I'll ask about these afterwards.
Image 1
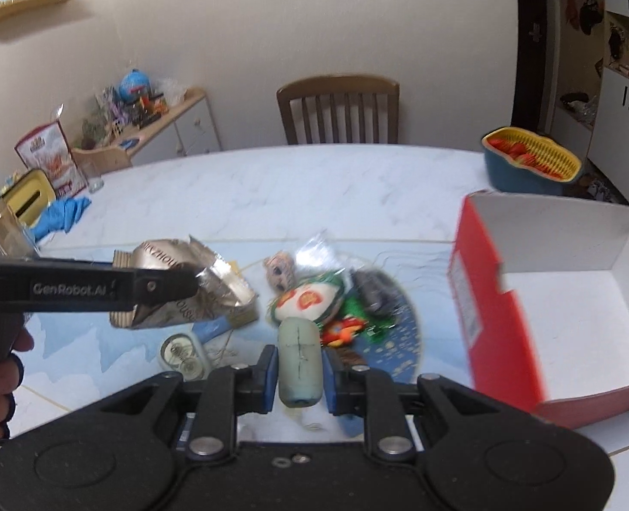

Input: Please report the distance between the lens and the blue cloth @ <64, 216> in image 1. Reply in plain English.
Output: The camera is 0.566 m from the blue cloth @ <64, 216> in image 1.
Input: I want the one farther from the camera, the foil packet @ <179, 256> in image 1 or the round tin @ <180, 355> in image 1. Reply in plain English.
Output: the round tin
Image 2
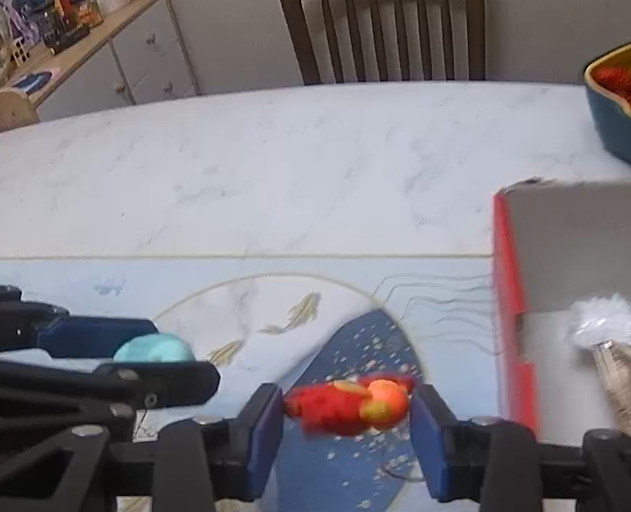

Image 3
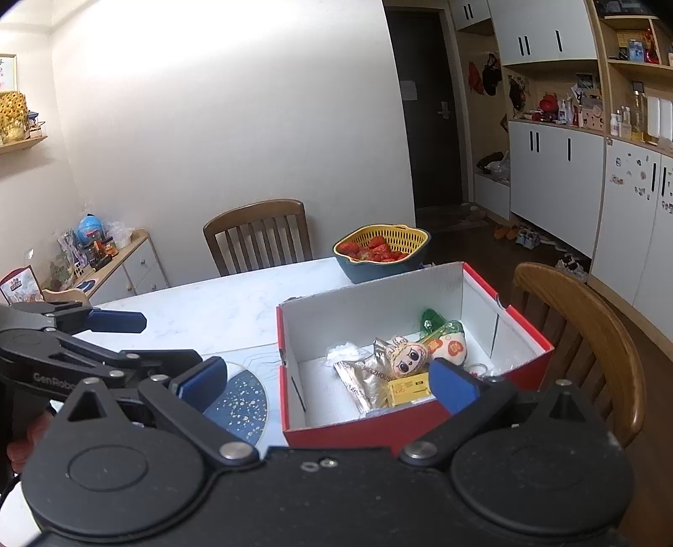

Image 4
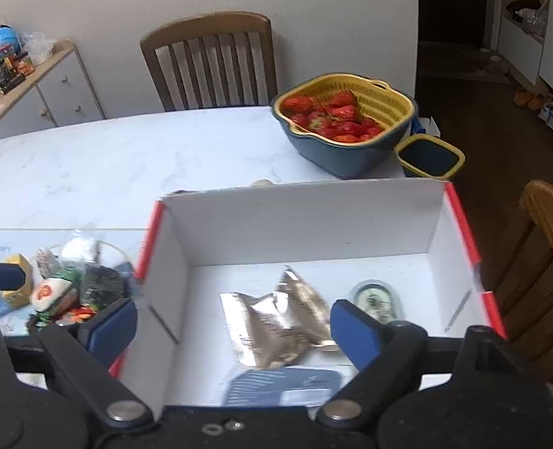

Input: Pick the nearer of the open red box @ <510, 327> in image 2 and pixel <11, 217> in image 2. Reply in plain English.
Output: The open red box @ <510, 327> in image 2, it seems.
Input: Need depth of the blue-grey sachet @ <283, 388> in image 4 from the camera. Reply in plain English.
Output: Roughly 0.262 m from the viewpoint.
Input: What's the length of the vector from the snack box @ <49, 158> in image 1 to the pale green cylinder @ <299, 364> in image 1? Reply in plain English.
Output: 0.889 m or so.
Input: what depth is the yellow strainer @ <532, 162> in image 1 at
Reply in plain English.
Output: Approximately 0.440 m.
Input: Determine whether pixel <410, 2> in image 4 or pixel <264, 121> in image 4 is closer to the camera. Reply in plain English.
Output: Going with pixel <264, 121> in image 4.
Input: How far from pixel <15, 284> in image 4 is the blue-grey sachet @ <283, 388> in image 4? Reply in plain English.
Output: They're about 0.209 m apart.
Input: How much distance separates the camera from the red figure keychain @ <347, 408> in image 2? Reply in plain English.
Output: About 0.137 m from the camera.
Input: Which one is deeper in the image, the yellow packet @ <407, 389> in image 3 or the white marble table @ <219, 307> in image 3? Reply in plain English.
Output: The white marble table is the farther one.
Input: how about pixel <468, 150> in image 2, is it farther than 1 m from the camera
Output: No.
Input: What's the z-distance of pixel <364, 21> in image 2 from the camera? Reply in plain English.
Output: That's 1.202 m.
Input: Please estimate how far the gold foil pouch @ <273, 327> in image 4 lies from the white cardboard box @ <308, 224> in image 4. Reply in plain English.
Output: 0.108 m or so.
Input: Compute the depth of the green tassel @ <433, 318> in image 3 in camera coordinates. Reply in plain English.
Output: Approximately 0.454 m.
